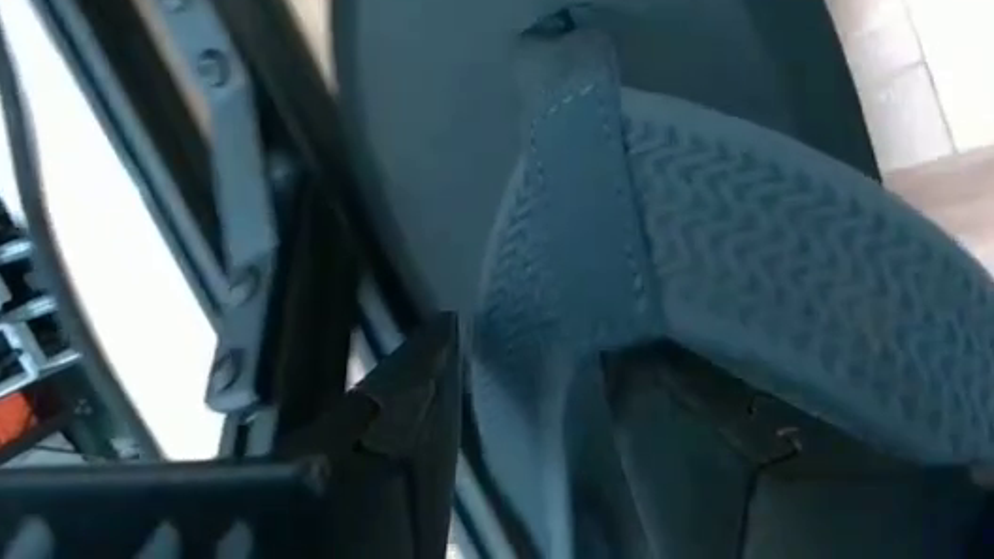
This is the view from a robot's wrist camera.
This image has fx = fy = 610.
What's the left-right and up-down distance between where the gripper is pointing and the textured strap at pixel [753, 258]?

right by 2.9 cm, up by 2.2 cm

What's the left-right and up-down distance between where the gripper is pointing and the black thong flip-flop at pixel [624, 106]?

right by 1.2 cm, up by 4.1 cm

